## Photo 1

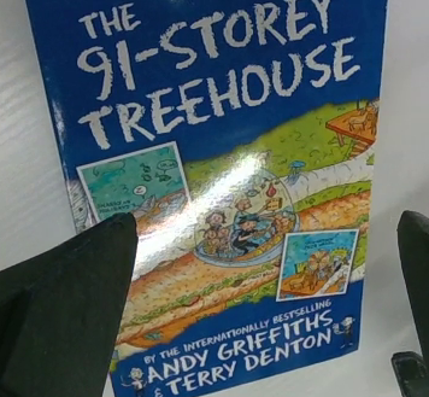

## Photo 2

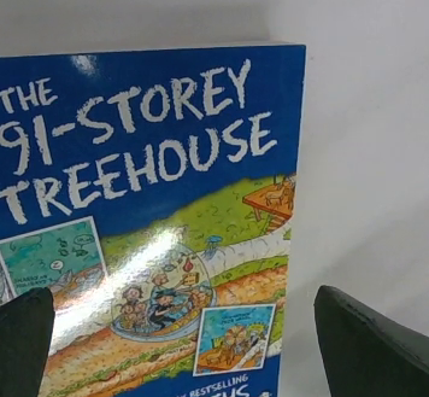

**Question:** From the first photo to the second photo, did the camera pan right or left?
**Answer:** right

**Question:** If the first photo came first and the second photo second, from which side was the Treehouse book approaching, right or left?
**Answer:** right

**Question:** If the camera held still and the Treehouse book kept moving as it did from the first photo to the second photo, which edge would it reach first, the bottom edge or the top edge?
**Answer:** the bottom edge

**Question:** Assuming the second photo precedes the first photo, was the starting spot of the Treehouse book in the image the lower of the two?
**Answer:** yes

